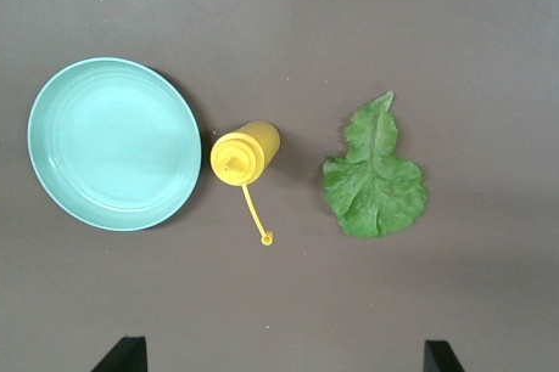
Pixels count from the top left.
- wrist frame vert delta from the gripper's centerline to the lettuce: up 2.1 cm
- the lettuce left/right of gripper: right
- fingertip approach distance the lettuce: 38.5 cm
